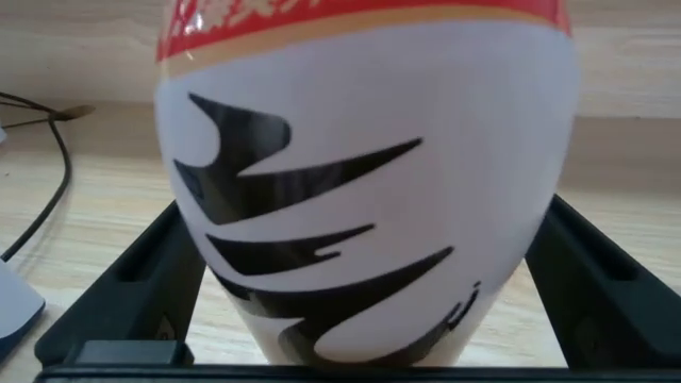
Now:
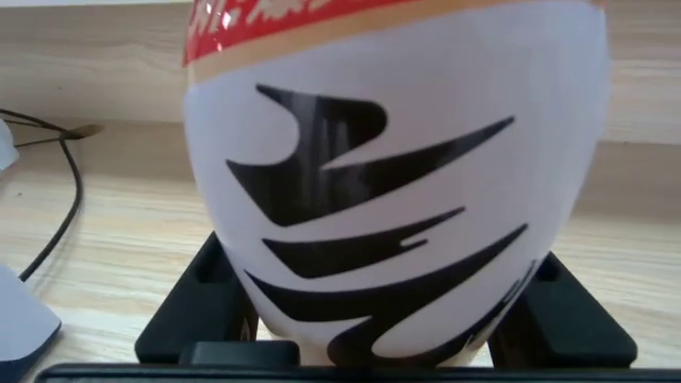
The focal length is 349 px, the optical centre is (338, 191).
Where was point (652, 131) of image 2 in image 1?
[665, 106]
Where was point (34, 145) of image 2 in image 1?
[23, 126]
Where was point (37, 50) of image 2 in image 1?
[23, 27]
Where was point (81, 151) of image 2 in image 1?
[71, 132]
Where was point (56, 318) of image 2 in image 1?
[40, 298]
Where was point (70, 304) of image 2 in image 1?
[55, 284]
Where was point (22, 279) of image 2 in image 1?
[4, 259]
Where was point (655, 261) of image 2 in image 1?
[670, 237]
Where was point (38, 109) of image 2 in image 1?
[28, 90]
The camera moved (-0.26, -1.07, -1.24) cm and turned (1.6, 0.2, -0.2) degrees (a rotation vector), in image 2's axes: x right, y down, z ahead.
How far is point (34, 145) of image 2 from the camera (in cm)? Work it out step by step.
Same point in image 1: (23, 126)
Lens distortion: small
Corrected for the turn = (23, 126) rotated by (-1.6, -0.2, 0.2) degrees = (23, 135)
Disparity in x = 23 - 34 = -11 px
Pixels from centre = 23 - 338 = -315 px
Depth = (focal length * move right - pixels from centre * move ahead) / disparity = (349 * (-0.26) - (-315) * (-1.24)) / (-11) = (-90.74 - 390.6) / (-11) = -481.34 / (-11) = 43.8 cm
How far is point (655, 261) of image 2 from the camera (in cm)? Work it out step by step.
Same point in image 1: (670, 237)
Lens distortion: small
Corrected for the turn = (670, 237) rotated by (-1.6, -0.2, 0.2) degrees = (669, 248)
Disparity in x = 669 - 655 = 14 px
Pixels from centre = 669 - 338 = 331 px
Depth = (focal length * move right - pixels from centre * move ahead) / disparity = (349 * (-0.26) - 331 * (-1.24)) / 14 = (-90.74 - (-410.44)) / 14 = 319.7 / 14 = 22.8 cm
